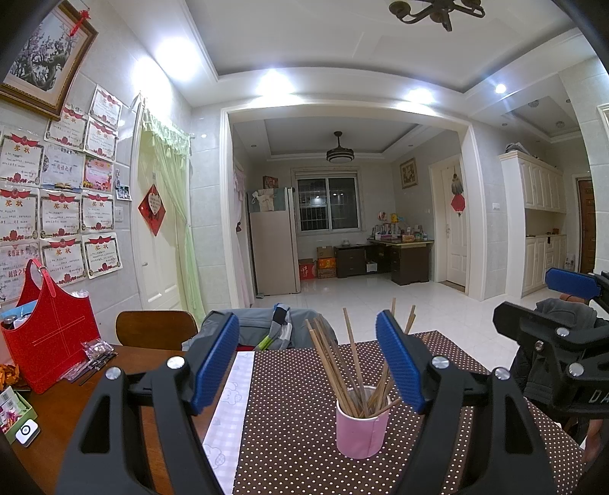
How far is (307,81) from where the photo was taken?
1.856 metres

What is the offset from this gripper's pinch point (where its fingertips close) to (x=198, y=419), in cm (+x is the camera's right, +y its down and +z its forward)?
(-22.0, 30.1, 22.2)

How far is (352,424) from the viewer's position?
254 millimetres

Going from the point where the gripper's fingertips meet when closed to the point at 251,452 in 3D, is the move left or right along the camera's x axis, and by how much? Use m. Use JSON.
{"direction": "left", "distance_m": 0.092}

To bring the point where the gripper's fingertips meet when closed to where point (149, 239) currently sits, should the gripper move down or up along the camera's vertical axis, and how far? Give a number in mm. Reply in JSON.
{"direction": "up", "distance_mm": 155}

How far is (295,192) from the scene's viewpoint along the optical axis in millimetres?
4832

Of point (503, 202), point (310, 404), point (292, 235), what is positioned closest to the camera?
point (310, 404)

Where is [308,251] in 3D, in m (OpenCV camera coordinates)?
(0.058, -0.074, 4.952)

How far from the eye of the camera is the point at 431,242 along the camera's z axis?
11.484 ft

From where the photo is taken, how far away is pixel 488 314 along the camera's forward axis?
78.17 inches

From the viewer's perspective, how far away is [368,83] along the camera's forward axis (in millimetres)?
1874

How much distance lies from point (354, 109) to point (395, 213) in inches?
120.66

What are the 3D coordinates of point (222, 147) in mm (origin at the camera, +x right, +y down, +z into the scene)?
(-841, -1093, 2087)

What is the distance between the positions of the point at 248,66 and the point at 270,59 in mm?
222

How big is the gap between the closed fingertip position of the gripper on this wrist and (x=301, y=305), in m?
3.108

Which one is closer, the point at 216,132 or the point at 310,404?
the point at 310,404

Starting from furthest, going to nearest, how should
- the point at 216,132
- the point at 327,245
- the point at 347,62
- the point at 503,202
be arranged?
the point at 327,245
the point at 503,202
the point at 216,132
the point at 347,62

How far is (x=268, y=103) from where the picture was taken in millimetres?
2066

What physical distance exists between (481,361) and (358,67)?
2.801 meters

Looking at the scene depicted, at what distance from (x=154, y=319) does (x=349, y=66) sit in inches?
98.43

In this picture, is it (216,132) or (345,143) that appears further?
(345,143)

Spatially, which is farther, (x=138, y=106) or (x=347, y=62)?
(x=347, y=62)

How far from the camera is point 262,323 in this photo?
0.779 meters

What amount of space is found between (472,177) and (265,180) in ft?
10.682

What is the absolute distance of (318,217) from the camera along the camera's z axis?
490.7 centimetres

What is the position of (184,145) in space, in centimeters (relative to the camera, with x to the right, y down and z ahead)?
(-116.9, -105.7, 186.4)

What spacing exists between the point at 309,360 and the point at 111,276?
1.099 meters
